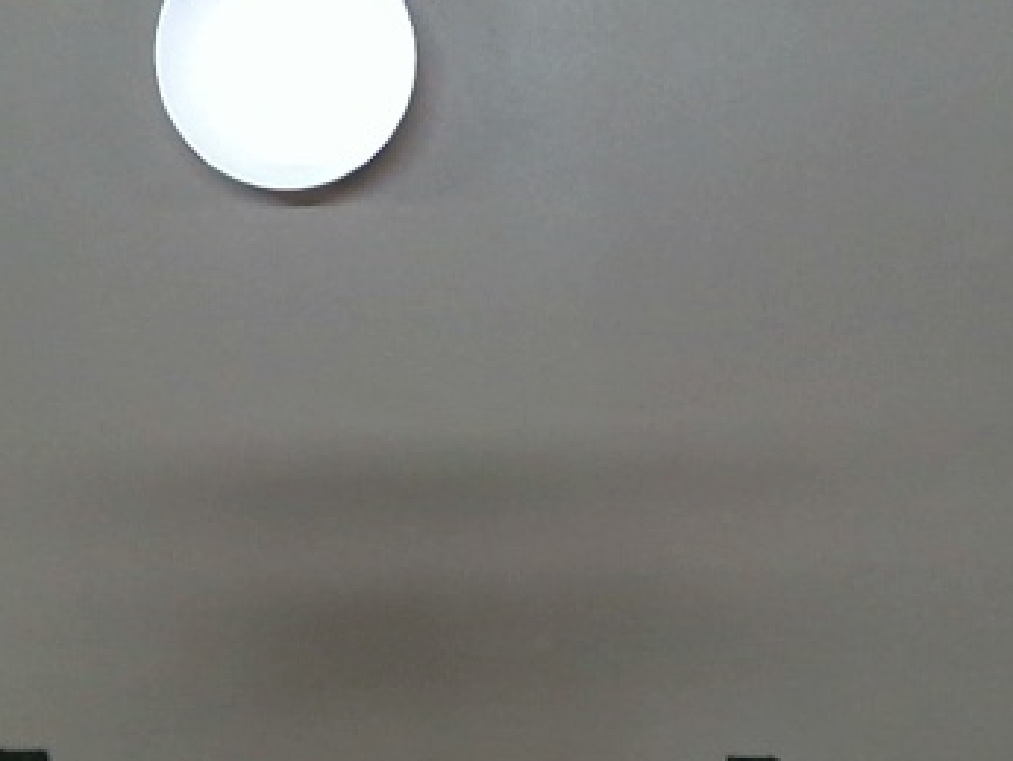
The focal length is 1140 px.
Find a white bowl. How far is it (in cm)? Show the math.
Location: (283, 33)
Endpoints: (157, 55), (415, 55)
Size in pixels = 415 - 157 = 258 px
Real size ~ 12.3 cm
Distance from the camera = focal length * real size / size in pixels = 1140 * 12.3 / 258 = 54.3 cm
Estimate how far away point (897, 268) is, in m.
0.574
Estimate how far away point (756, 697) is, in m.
0.604
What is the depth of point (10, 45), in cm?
56.2
